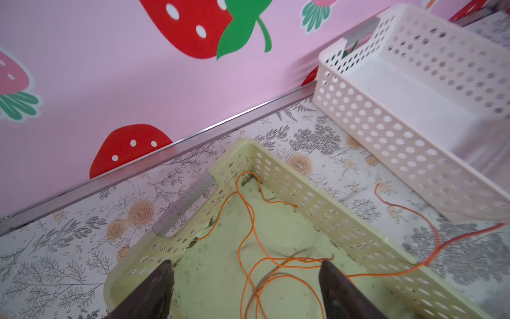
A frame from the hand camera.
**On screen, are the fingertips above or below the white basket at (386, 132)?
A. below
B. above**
A

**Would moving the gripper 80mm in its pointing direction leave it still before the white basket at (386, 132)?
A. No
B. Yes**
B

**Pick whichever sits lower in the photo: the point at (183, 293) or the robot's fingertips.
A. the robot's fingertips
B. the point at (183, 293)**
B

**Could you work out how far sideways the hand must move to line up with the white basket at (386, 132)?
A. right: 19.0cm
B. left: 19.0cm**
A

